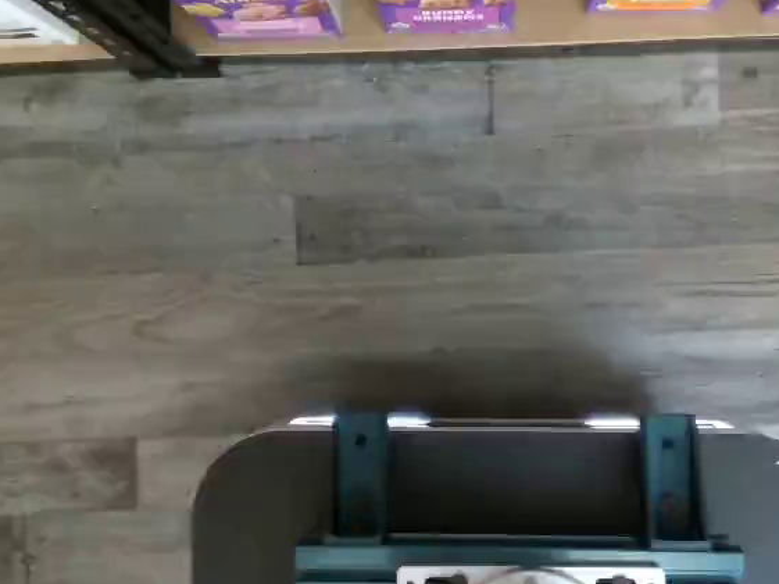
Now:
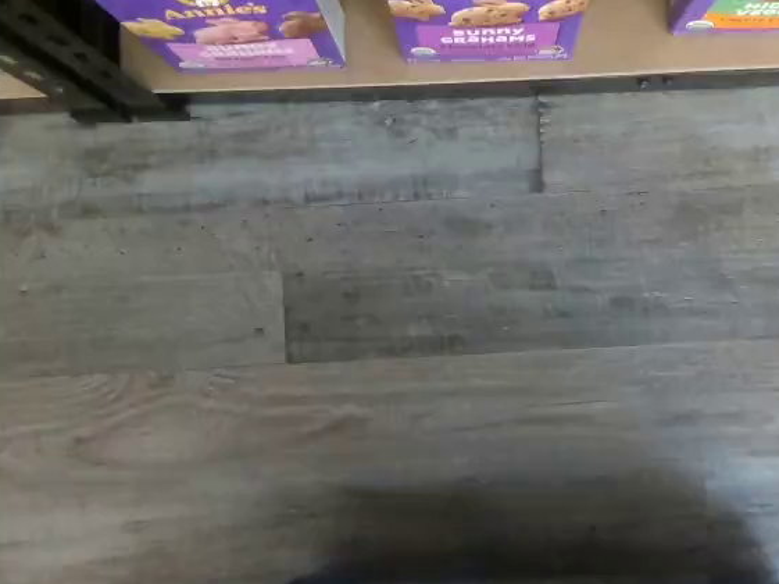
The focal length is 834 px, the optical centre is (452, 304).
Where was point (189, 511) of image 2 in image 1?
[225, 375]
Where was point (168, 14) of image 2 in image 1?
[217, 0]
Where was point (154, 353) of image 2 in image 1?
[197, 257]
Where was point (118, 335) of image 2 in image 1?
[169, 243]
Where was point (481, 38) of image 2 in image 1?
[442, 17]
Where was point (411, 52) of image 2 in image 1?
[391, 26]
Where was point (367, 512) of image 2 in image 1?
[359, 376]
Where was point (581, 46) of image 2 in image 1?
[517, 23]
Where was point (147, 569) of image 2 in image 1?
[194, 419]
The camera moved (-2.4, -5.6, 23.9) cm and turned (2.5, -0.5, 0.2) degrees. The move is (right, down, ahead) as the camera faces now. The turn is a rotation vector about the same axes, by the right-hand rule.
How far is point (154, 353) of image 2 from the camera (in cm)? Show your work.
Same point in image 1: (197, 257)
Lens distortion: small
Corrected for the turn = (197, 257) rotated by (-2.5, 0.5, -0.2) degrees = (205, 294)
Parallax in y = 294 - 353 = -59 px
Pixels from centre = 294 - 304 = -10 px
Depth = (focal length * move down - pixels from centre * move ahead) / parallax = (834 * (-5.6) - (-10) * 23.9) / (-59) = (-4670.4 - (-239)) / (-59) = -4431.4 / (-59) = 75.1 cm
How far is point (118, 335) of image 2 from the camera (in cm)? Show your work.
Same point in image 1: (169, 243)
Lens distortion: small
Corrected for the turn = (169, 243) rotated by (-2.5, 0.5, -0.2) degrees = (178, 281)
Parallax in x = 178 - 118 = 60 px
Pixels from centre = 178 - 452 = -274 px
Depth = (focal length * move right - pixels from centre * move ahead) / parallax = (834 * (-2.4) - (-274) * 23.9) / 60 = (-2001.6 - (-6548.6)) / 60 = 4547 / 60 = 75.8 cm
